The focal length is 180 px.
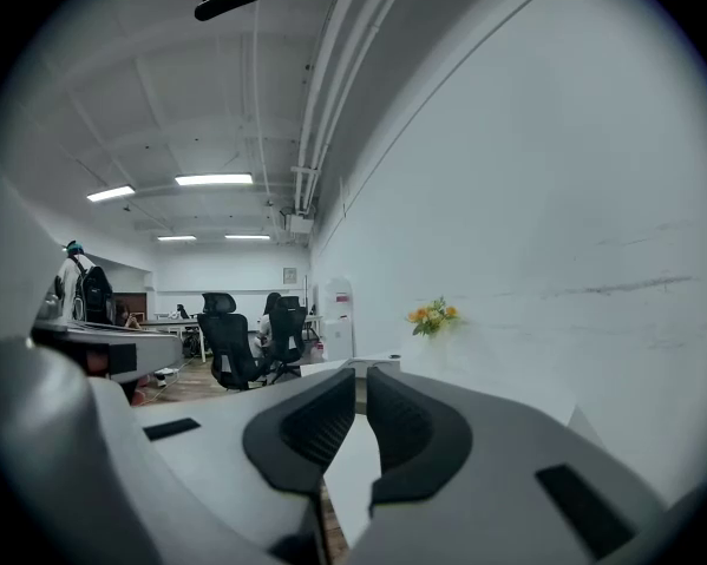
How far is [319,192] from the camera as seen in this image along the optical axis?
381.1 cm

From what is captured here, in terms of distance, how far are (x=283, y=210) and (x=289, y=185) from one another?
564 millimetres

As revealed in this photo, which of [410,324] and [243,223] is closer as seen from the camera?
[410,324]

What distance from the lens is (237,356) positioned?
1368 millimetres

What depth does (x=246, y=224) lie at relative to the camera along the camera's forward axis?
4670 millimetres

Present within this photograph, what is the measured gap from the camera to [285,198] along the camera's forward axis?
12.136 feet

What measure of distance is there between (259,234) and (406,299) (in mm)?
5181

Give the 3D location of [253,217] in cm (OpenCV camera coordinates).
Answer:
(-276.8, -178.4, 442.4)

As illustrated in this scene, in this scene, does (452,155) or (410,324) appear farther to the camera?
(410,324)

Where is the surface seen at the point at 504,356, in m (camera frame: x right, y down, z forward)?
(0.489, 0.243, 0.447)

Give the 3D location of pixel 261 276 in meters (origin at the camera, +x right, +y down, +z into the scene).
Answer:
(-2.804, -0.181, 5.120)

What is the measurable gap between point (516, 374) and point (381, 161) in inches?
60.10

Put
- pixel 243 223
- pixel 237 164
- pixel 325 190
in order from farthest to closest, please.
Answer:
1. pixel 243 223
2. pixel 325 190
3. pixel 237 164

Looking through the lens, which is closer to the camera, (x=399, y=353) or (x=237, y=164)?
(x=399, y=353)

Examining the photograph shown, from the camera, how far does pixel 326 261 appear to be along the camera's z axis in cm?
339.1

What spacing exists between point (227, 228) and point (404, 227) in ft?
17.99

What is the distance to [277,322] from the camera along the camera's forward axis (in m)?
2.08

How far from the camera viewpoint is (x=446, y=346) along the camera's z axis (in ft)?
2.27

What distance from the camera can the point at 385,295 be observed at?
1.23m

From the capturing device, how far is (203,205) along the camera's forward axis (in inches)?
134.80

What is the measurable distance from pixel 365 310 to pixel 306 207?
97.45 inches

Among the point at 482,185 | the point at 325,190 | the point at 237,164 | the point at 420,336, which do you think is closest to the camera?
the point at 482,185

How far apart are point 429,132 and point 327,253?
2.65m
